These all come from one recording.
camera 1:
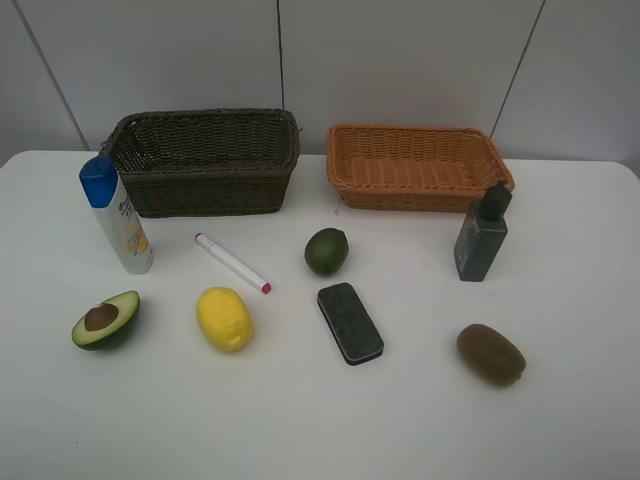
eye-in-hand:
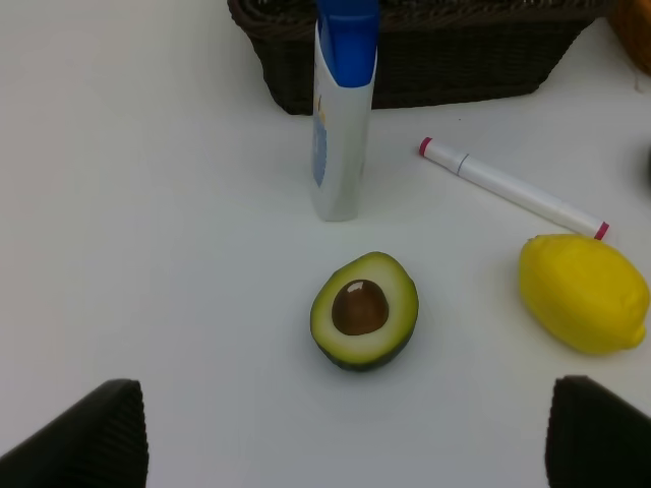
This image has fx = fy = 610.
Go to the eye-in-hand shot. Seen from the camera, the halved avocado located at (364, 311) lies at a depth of 378 mm.
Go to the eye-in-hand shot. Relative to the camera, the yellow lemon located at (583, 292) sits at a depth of 376 mm.
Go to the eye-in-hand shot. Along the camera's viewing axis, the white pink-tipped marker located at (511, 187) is 487 mm out.
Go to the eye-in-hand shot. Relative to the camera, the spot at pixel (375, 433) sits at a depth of 375 mm.
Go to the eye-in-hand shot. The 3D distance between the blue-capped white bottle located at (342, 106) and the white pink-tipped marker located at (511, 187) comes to 181 mm.
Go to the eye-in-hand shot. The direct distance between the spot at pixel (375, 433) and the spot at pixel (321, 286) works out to 110 mm.
